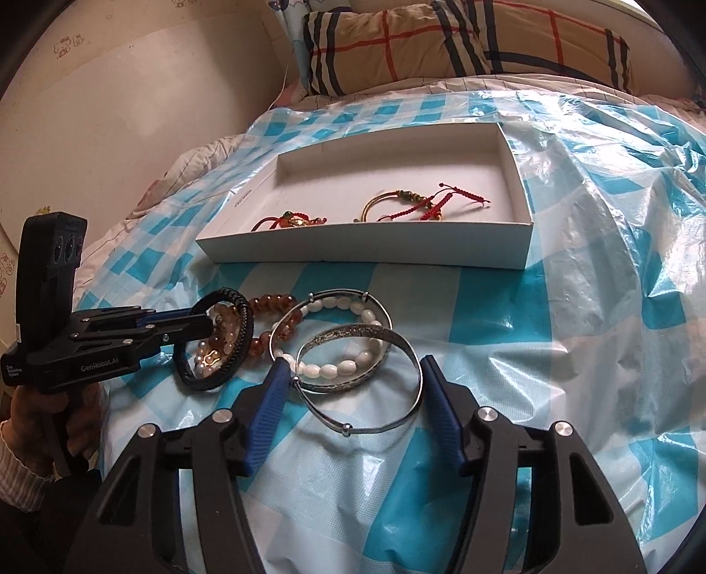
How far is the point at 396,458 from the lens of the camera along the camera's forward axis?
8.7 centimetres

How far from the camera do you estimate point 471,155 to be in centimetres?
24.1

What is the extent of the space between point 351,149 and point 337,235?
0.611 ft

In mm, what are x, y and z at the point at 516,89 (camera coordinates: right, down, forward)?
(395, -505, 426)

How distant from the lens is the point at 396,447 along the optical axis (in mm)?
92

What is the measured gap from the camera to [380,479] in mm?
82

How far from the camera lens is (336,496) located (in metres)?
0.08

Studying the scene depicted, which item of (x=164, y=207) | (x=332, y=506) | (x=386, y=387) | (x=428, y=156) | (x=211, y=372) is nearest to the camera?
(x=332, y=506)

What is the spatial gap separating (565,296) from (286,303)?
0.17 meters

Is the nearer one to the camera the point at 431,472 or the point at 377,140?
the point at 431,472

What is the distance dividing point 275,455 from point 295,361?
5.4cm

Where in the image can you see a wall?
(110, 110)

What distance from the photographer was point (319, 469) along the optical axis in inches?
3.61

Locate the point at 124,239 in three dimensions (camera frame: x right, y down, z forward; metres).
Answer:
(-0.478, -0.117, 0.403)

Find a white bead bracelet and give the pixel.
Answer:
[339,366]

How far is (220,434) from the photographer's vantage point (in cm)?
6.3

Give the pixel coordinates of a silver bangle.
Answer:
[379,375]

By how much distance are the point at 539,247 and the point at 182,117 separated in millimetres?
1074

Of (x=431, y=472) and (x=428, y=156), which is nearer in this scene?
(x=431, y=472)

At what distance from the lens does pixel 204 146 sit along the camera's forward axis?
0.62m
